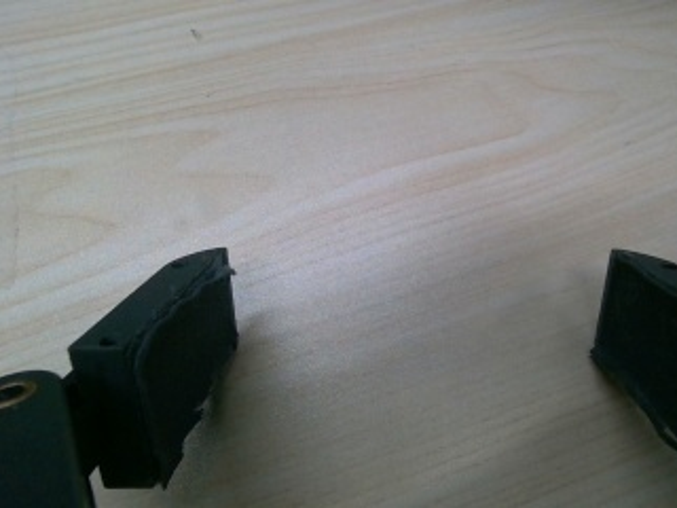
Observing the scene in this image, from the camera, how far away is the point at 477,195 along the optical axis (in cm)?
12.1

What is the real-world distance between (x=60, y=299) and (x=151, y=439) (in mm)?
67

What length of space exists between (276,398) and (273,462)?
0.013m

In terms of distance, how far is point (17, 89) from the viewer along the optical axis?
0.151 m

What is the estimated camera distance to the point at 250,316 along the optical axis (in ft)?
0.362

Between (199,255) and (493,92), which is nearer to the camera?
(199,255)

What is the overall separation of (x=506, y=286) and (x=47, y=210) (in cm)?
12.1

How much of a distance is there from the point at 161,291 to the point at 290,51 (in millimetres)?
107

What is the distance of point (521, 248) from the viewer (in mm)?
113

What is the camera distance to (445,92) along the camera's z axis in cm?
14.0

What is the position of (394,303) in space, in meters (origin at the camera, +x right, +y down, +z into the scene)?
(0.014, 0.012, 0.109)

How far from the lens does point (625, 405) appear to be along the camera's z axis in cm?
9.4

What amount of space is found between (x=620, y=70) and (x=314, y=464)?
0.482 ft

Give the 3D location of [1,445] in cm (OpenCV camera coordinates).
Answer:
(-3.7, 2.1, 5.4)

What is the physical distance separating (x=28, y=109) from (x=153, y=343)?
0.396ft

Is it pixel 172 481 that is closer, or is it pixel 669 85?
pixel 172 481

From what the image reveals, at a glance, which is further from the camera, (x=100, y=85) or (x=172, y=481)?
(x=100, y=85)

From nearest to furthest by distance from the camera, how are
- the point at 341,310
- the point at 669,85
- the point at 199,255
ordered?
the point at 199,255, the point at 341,310, the point at 669,85

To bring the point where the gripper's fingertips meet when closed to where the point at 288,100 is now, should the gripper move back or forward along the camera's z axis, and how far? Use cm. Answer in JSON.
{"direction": "forward", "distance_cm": 3.0}

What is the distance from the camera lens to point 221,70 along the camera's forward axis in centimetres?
15.0

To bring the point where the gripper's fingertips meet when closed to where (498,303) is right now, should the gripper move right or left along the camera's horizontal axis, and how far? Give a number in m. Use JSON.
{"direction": "right", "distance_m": 0.018}

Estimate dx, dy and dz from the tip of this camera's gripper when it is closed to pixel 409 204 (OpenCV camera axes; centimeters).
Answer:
(-0.1, -2.1, 0.9)

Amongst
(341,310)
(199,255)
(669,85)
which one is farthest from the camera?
(669,85)

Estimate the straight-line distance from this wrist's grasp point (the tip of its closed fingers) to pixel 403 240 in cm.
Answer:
1.2

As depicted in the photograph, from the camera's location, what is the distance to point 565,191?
0.120m

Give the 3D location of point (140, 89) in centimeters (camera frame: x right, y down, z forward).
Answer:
(-6.1, -5.1, 14.8)

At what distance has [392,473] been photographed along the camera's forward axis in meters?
0.092
